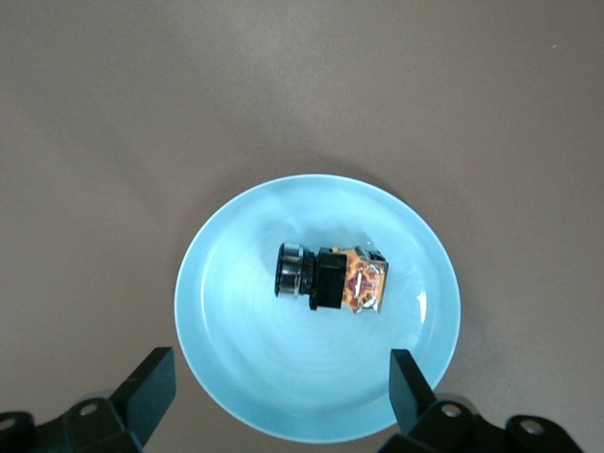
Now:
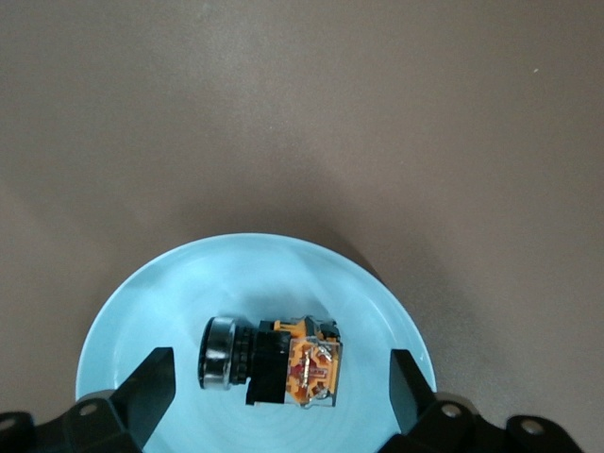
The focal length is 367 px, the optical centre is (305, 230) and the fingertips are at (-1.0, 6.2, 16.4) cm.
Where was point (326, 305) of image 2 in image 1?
[371, 236]
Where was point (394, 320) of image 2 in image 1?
[427, 248]
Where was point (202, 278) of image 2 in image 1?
[272, 212]
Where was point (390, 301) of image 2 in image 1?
[424, 232]
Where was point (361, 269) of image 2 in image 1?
[402, 203]
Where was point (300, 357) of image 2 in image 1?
[354, 272]
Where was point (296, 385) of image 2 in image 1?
[350, 295]
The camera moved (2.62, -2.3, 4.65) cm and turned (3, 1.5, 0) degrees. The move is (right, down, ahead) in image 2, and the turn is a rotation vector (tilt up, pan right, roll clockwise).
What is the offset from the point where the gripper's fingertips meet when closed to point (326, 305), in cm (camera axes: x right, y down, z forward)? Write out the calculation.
In image 1: (371, 236)
Lens distortion: small
Without the rotation = (371, 236) rotated by (-3, -1.5, 0) degrees = (361, 255)
Disparity in y = 255 - 305 = -50 px
Pixels from centre = 255 - 230 = 25 px
Depth = (focal length × move down - pixels from centre × move ahead) / disparity = (367 × (-2.3) - 25 × 4.65) / (-50) = (-844.1 - 116.25) / (-50) = -960.35 / (-50) = 19.2 cm
Right of the camera = (x - centre x) × depth / focal length = (326 - 305) × 19.2 / 367 = 1.1 cm
Down from the camera = (y - centre y) × depth / focal length = (305 - 230) × 19.2 / 367 = 3.9 cm
Offset = (right, down, depth) - fingertips = (1.1, 3.9, 19.2) - (-1.0, 6.2, 16.4) = (2.1, -2.3, 2.8) cm
Between the fingers? no
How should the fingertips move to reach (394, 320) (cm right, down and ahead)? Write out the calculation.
In image 1: (427, 248)
Lens distortion: small
Without the rotation = (427, 248) rotated by (-3, -1.5, 0) degrees = (417, 267)
Disparity in y = 267 - 320 = -53 px
Pixels from centre = 267 - 230 = 37 px
Depth = (focal length × move down - pixels from centre × move ahead) / disparity = (367 × (-2.3) - 37 × 4.65) / (-53) = (-844.1 - 172.05) / (-53) = -1016.15 / (-53) = 19.2 cm
Right of the camera = (x - centre x) × depth / focal length = (394 - 305) × 19.2 / 367 = 4.7 cm
Down from the camera = (y - centre y) × depth / focal length = (320 - 230) × 19.2 / 367 = 4.7 cm
Offset = (right, down, depth) - fingertips = (4.7, 4.7, 19.2) - (-1.0, 6.2, 16.4) = (5.7, -1.5, 2.8) cm
Between the fingers? no
